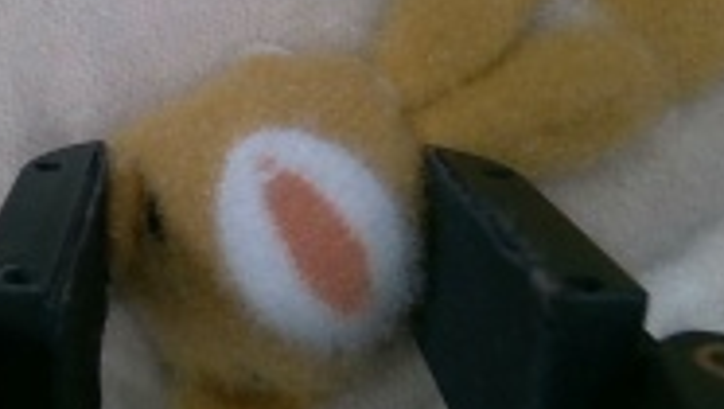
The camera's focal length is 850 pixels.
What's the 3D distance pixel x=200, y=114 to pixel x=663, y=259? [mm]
My estimate is 70mm.
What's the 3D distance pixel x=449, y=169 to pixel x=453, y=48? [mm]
My estimate is 21mm.
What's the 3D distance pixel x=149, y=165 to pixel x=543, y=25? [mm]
My estimate is 58mm.
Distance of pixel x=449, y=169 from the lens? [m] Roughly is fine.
Approximately 0.09m.
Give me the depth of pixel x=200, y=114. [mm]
About 89mm from the camera.
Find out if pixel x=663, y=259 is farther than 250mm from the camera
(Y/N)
N
